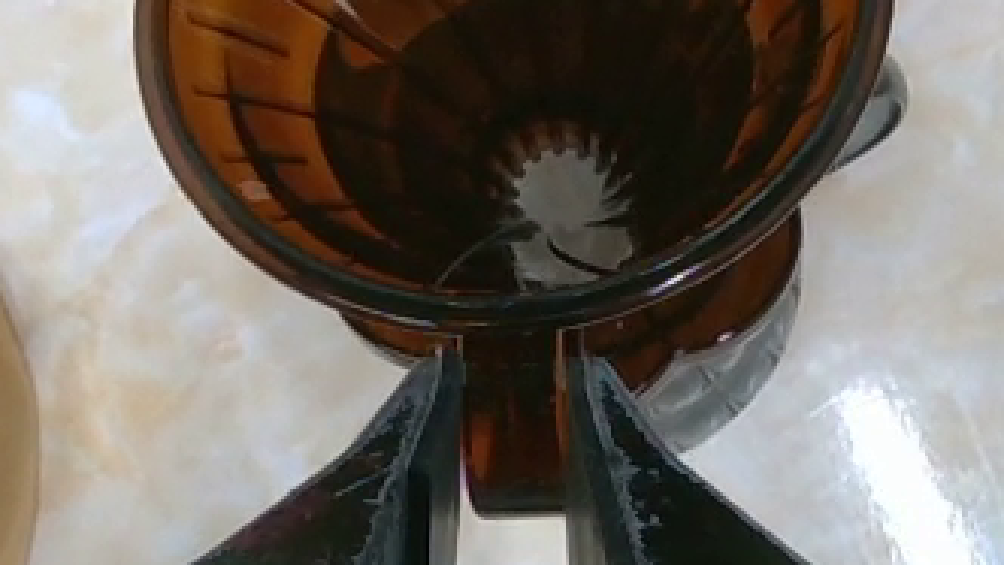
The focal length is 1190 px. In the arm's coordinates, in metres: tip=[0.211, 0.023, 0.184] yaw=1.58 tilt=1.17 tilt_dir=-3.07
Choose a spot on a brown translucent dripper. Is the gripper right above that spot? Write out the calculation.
Brown translucent dripper: at (515, 16)
Going straight down, the gripper lands at: (516, 384)
Gap right in the image: about -0.007 m
Gap up in the image: about 0.074 m
Image right, in the arm's axes = (cos(yaw), sin(yaw)) = (cos(1.58), sin(1.58)) = (-0.009, 1.000)
Image up, in the arm's axes = (-sin(yaw), cos(yaw)) = (-1.000, -0.009)
Move = gap right * image right + gap up * image up = -0.007 * (-0.009, 1.000) + 0.074 * (-1.000, -0.009) = (-0.074, -0.008) m
New position = tip + move = (0.211, 0.023) + (-0.074, -0.008) = (0.137, 0.015) m
Distance to move = sqrt((-0.074)^2 + (-0.008)^2) = 0.074 m
Lined up (within 0.02 m)? 0.074 >= 0.02, so no
